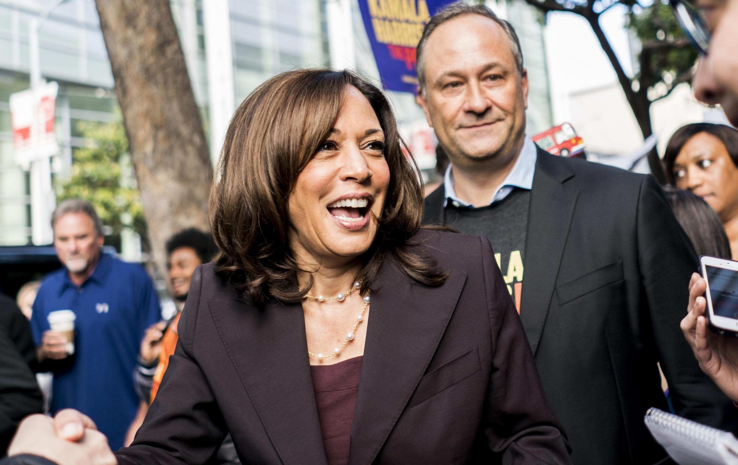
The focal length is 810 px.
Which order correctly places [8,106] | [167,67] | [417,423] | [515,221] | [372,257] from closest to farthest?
1. [417,423]
2. [372,257]
3. [515,221]
4. [167,67]
5. [8,106]

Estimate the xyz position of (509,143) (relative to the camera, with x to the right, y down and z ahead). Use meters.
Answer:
(0.52, -0.33, 3.04)

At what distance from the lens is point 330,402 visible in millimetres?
2144

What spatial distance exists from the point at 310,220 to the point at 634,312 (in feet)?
3.70

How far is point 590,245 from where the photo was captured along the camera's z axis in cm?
276

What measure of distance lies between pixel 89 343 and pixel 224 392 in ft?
12.7

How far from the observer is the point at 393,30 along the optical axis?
21.4 feet

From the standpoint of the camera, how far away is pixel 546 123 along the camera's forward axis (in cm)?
5094

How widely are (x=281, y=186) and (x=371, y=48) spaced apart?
4.46 metres

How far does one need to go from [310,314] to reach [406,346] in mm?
351

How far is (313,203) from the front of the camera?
2314 mm

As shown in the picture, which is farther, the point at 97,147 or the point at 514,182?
the point at 97,147

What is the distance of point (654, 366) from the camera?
2778 mm

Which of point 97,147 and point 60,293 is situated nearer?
point 60,293

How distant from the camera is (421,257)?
2.31m

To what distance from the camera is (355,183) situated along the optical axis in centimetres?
230

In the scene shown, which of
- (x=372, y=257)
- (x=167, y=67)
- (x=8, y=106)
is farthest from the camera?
(x=8, y=106)

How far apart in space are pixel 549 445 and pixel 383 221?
79cm

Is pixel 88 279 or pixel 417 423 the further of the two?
pixel 88 279

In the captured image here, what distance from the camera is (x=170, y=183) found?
5.86 m

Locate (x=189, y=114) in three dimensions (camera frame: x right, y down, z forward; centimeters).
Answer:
(-133, -88, 595)

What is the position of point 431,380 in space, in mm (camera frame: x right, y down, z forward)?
(159, 376, 2077)

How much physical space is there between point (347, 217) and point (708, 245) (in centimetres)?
207
